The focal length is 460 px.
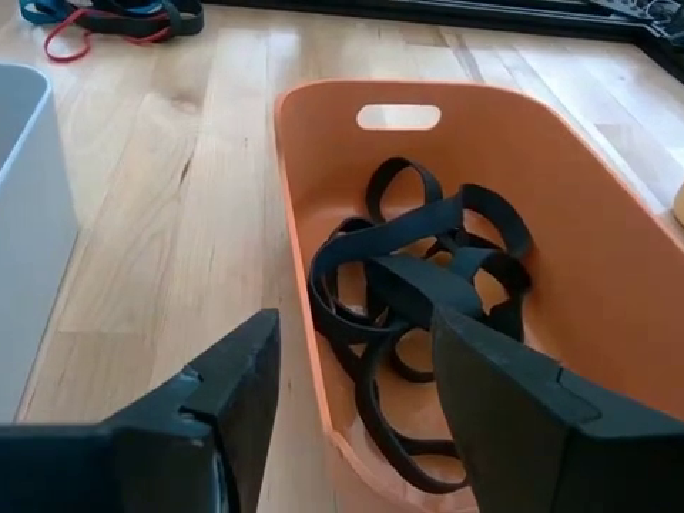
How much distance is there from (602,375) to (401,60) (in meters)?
0.342

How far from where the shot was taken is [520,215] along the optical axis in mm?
261

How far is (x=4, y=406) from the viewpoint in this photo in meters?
0.160

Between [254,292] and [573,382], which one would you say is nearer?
[573,382]

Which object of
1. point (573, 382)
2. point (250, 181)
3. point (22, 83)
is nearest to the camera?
point (573, 382)

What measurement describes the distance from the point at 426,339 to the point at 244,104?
0.234 metres

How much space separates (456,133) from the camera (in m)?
0.266

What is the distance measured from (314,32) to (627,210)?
36.5cm

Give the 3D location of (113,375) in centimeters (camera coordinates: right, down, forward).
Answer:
(-9.8, 5.1, 19.1)

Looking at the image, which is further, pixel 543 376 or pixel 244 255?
pixel 244 255

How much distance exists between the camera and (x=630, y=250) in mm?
200

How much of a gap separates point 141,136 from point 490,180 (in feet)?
0.749

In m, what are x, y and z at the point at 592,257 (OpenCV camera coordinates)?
(0.112, 0.000, 0.218)

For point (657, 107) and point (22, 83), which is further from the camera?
point (657, 107)

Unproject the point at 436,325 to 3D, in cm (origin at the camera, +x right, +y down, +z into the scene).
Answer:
(2.0, 1.5, 10.1)

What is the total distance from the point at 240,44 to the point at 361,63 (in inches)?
4.47

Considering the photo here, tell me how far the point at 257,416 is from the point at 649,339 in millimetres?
174

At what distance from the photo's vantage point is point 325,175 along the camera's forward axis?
0.265 meters

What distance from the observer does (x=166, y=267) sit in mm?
235

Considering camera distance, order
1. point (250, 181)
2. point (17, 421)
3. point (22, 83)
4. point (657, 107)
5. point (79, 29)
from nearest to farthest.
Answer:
point (17, 421) < point (22, 83) < point (250, 181) < point (79, 29) < point (657, 107)

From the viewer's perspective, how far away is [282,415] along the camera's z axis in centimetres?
19.3

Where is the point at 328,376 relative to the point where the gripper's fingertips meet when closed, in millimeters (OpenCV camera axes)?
(-8, 35, 96)

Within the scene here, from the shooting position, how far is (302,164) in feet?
0.819

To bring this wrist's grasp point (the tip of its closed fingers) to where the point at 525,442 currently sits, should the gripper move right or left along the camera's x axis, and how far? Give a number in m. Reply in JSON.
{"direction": "right", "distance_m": 0.025}

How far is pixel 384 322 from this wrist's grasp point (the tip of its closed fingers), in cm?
10.6

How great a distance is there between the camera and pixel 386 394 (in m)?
0.203

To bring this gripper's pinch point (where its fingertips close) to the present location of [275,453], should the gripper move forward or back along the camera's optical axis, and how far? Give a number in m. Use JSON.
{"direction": "forward", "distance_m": 0.072}
